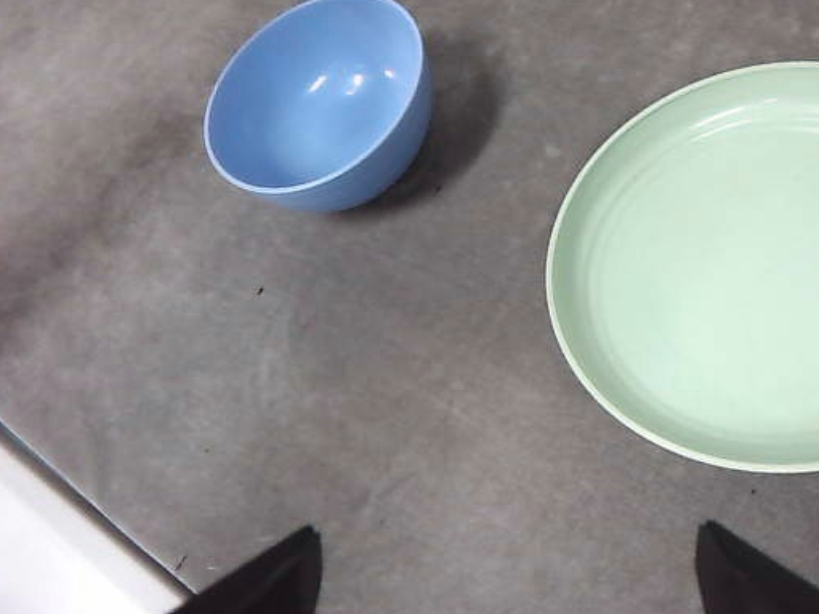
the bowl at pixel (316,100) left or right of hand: left
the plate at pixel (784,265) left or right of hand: right
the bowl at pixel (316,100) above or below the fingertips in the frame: above
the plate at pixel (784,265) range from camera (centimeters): 33.8
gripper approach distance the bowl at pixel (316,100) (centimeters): 37.7
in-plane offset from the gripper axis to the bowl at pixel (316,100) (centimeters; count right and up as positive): [-11.9, 6.8]
